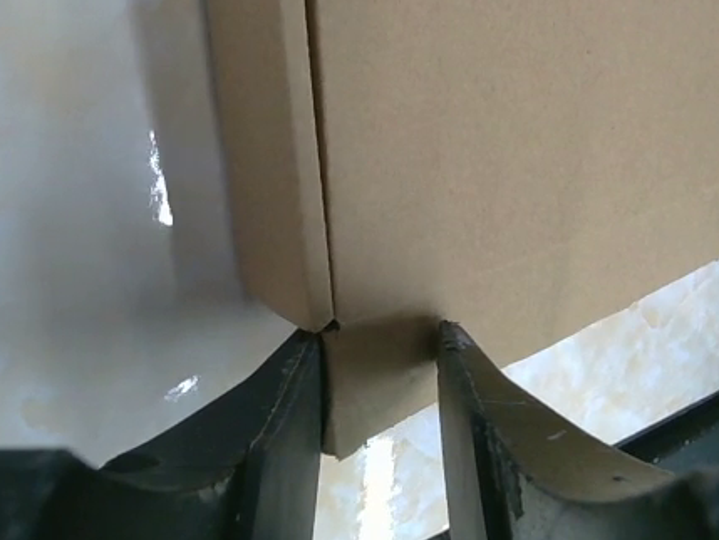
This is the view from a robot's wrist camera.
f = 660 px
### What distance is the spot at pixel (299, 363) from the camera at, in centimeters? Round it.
About 12 centimeters from the camera.

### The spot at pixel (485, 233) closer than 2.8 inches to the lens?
No.

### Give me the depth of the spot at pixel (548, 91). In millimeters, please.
Its depth is about 157 millimeters.

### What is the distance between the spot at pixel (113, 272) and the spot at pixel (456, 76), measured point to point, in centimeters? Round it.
About 8 centimeters.

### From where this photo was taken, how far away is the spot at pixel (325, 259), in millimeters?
I'd estimate 127 millimeters.

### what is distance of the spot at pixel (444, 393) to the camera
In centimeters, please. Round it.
The depth is 12 centimeters.

